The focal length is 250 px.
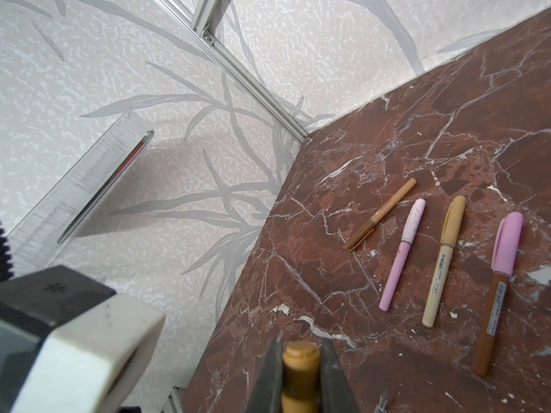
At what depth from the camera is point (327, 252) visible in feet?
1.36

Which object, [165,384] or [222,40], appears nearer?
[165,384]

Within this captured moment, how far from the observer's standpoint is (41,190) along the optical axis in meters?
0.52

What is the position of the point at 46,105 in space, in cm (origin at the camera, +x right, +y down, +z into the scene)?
(-44.4, -18.6, 52.8)

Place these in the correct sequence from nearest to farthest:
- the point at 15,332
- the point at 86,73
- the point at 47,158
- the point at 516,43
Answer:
the point at 15,332, the point at 516,43, the point at 47,158, the point at 86,73

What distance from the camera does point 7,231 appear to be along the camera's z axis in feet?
1.61

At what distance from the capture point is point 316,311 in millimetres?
363

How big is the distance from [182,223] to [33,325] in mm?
584

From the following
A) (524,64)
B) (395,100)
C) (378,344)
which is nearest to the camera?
(378,344)

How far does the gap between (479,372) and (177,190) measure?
62.5 cm

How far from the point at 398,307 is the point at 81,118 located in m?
0.67

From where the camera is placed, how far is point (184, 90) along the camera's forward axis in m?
0.66

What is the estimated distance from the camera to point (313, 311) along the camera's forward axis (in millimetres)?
368

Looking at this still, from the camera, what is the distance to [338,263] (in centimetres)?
37.9

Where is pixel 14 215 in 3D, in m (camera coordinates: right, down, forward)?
(-0.472, 0.015, 0.495)

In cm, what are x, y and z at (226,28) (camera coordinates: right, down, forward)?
(-11.9, -42.0, 64.1)

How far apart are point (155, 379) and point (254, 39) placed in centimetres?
78.6

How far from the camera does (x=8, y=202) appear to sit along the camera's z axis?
49.2 centimetres

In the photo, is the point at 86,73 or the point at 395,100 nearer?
the point at 395,100

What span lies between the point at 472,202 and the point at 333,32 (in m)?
0.44

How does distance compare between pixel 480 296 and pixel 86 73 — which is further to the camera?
pixel 86 73

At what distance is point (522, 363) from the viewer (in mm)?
171

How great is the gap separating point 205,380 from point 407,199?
1.615ft
